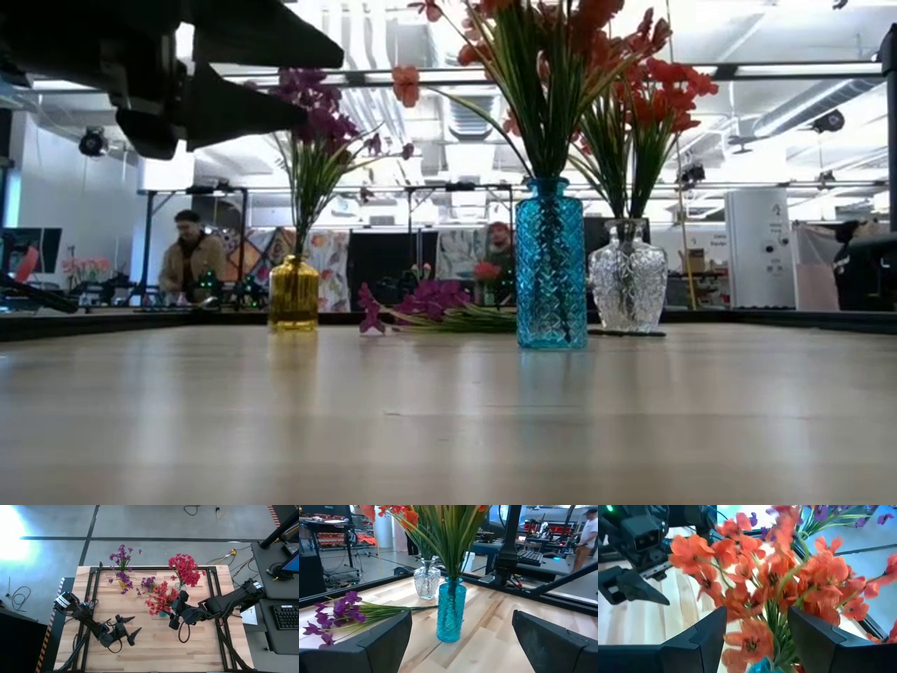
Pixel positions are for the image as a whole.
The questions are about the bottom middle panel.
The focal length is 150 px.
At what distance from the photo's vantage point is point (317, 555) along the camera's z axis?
2.037 m

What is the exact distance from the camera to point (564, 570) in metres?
0.762

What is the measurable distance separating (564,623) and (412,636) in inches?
16.44

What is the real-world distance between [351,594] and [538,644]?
404mm

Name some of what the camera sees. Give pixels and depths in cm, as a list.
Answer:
- blue vase (451,612): 29.8 cm

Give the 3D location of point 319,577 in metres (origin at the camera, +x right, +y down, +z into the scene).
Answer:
(-1.858, -0.191, 2.138)

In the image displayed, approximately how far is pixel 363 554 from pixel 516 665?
192.77 inches

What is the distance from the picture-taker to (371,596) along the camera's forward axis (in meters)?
0.483

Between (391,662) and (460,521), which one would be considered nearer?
(391,662)

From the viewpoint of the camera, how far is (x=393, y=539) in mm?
5119

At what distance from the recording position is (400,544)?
5.201m

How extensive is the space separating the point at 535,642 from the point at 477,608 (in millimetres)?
385

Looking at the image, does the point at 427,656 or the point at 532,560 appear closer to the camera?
the point at 427,656

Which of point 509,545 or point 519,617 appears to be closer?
point 519,617

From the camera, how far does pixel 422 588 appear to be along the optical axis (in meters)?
0.477

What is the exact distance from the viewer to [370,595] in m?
0.489

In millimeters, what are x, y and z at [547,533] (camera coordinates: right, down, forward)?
(2215, -1296, 3387)

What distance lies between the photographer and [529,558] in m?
0.864
